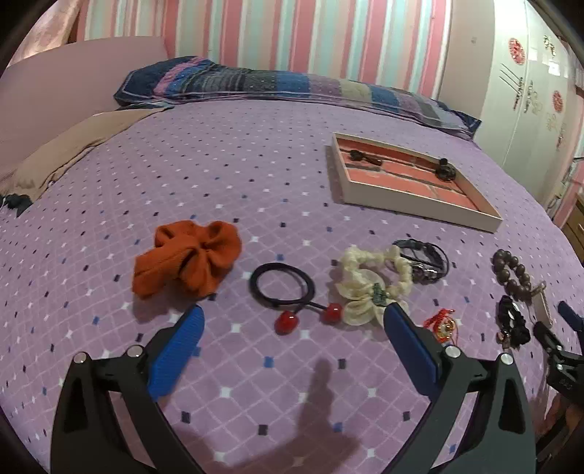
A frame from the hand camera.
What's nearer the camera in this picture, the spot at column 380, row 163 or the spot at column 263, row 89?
spot at column 380, row 163
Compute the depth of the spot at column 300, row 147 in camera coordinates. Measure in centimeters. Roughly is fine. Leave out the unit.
45
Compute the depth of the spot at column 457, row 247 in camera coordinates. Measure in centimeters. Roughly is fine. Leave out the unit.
26
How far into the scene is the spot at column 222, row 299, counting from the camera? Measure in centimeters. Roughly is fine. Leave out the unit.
18
